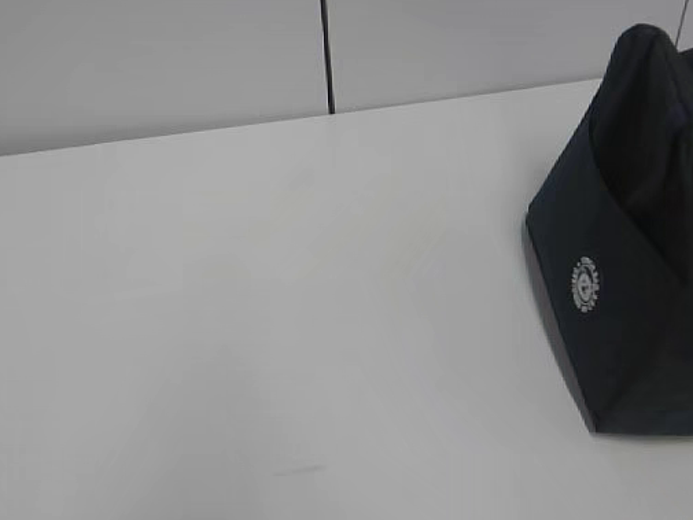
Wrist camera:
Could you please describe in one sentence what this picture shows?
A dark fabric bag with a round pale emblem sits at the right edge of a plain, light-coloured flat surface, with pale panels behind it.

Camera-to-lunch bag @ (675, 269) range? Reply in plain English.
It's 34 cm away.

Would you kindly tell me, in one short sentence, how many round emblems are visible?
There is one round emblem visible.

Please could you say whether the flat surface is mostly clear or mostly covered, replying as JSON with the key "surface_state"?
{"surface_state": "mostly clear"}

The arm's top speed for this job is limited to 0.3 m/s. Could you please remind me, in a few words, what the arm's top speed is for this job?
0.3 m/s

